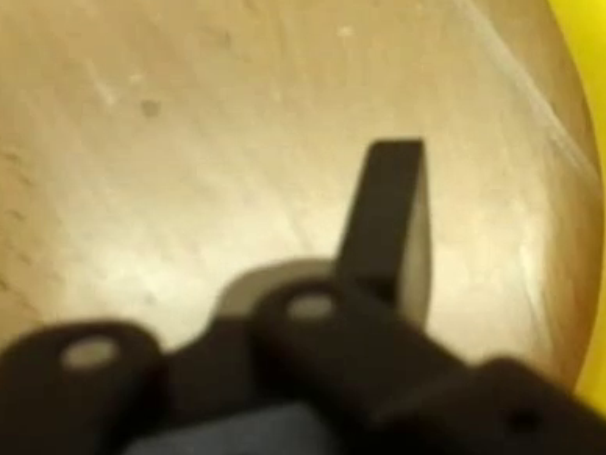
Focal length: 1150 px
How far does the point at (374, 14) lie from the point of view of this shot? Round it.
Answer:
About 0.22 m
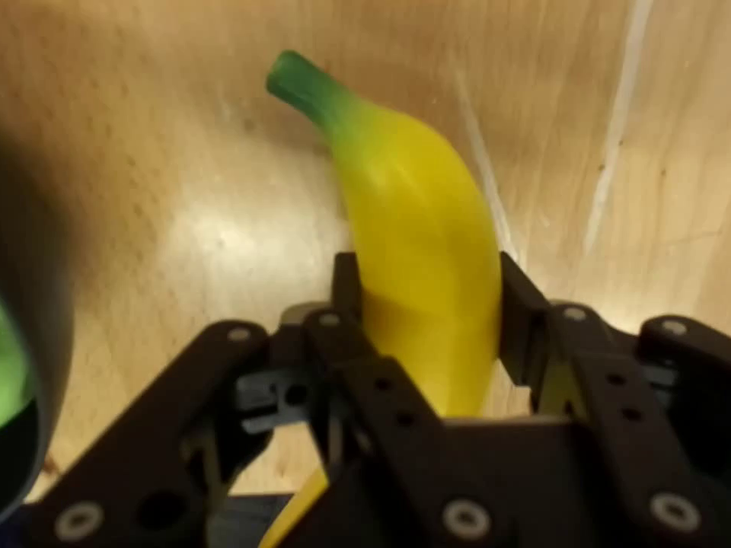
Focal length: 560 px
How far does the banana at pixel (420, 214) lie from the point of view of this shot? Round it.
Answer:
About 0.13 m
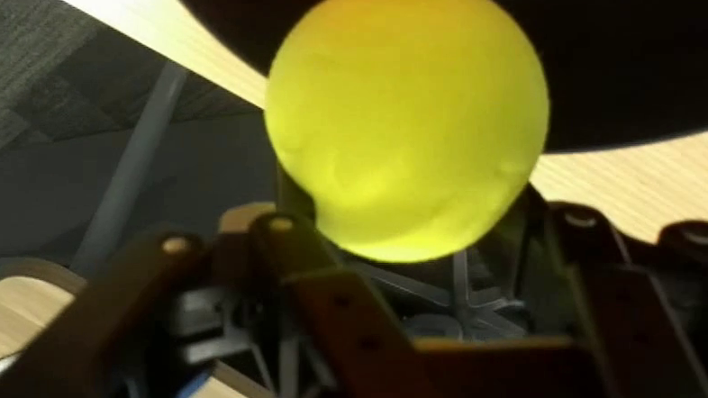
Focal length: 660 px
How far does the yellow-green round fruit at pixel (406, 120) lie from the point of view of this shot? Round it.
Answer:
About 0.14 m
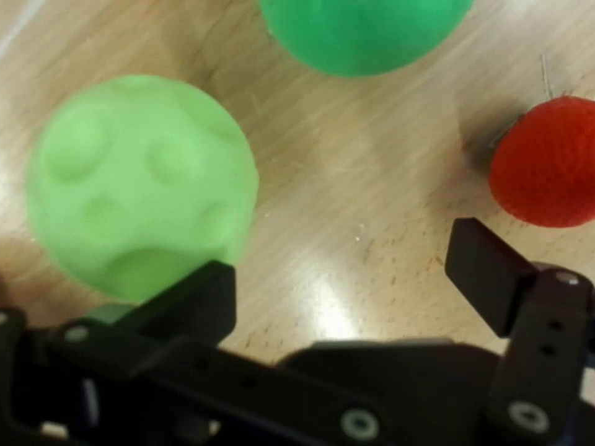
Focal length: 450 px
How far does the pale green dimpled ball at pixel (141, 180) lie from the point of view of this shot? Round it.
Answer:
About 0.12 m
